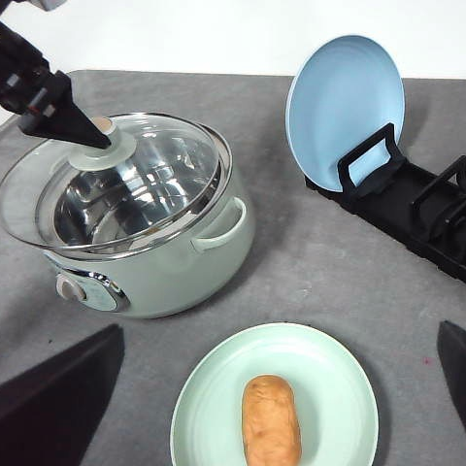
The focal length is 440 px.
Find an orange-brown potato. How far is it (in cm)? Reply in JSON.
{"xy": [271, 434], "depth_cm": 38.7}
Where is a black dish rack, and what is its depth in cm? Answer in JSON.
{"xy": [429, 217], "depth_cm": 56.0}
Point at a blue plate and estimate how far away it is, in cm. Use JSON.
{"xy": [347, 92], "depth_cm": 59.5}
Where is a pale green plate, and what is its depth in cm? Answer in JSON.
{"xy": [334, 397], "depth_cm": 44.2}
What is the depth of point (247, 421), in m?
0.40
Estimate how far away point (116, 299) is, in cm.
48.3
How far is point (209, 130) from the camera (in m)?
0.56
